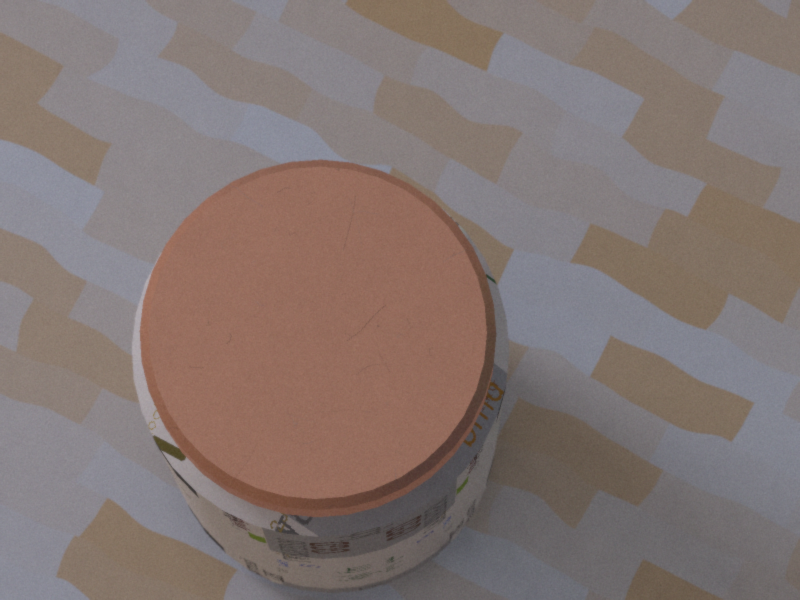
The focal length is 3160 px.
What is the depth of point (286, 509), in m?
0.648
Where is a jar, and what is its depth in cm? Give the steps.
Position in the image: (324, 373)
Edges: (163, 456), (498, 288)
Span in the image = √((498 - 163)² + (456 - 288)²) = 375 px
True span ≈ 7.9 cm
Distance from the camera = focal length · true span / span in the image = 3160 · 7.9 / 375 = 66.6 cm
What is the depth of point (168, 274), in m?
0.652
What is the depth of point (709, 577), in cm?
77.6
